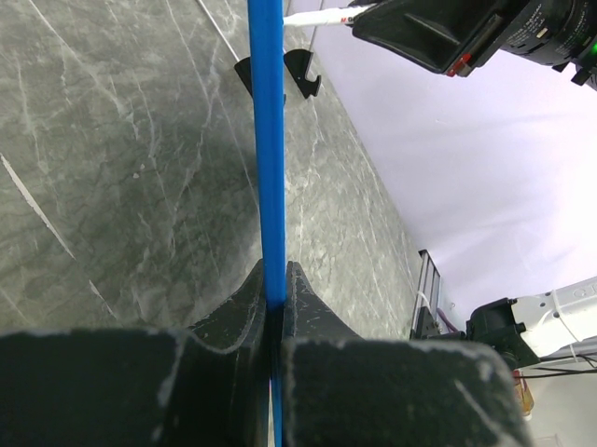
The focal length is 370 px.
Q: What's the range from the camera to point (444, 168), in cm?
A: approx. 71.4 centimetres
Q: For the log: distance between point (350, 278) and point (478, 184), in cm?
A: approx. 40.8 centimetres
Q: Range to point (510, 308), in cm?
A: approx. 48.4 centimetres
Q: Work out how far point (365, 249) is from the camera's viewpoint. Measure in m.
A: approx. 0.530 metres
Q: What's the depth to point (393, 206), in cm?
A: approx. 72.5 centimetres
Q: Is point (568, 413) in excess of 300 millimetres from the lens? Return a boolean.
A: true
